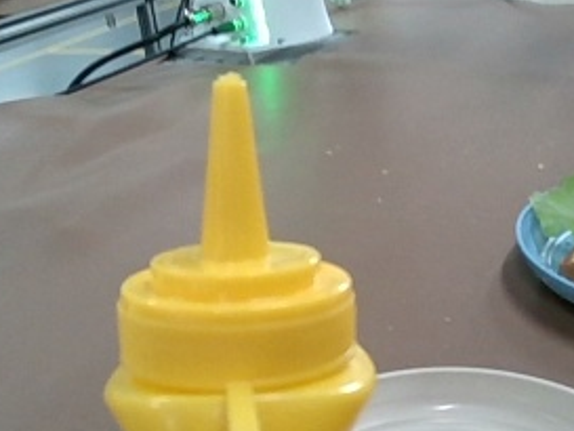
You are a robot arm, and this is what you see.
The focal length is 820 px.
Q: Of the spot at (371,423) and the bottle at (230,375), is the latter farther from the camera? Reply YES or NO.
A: NO
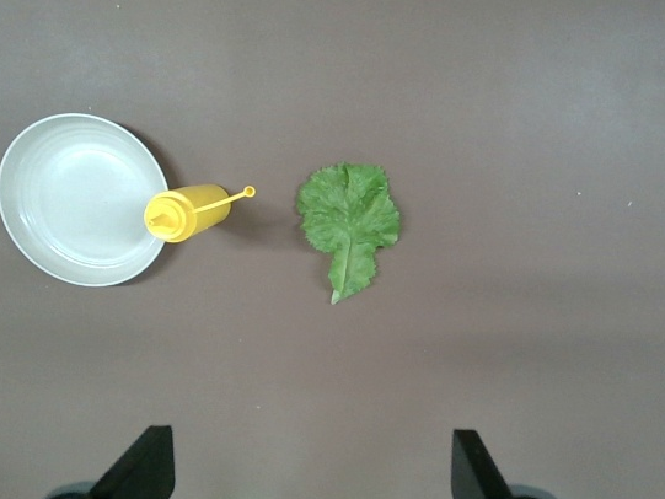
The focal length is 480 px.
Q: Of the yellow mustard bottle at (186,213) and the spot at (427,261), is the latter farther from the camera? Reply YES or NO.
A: YES
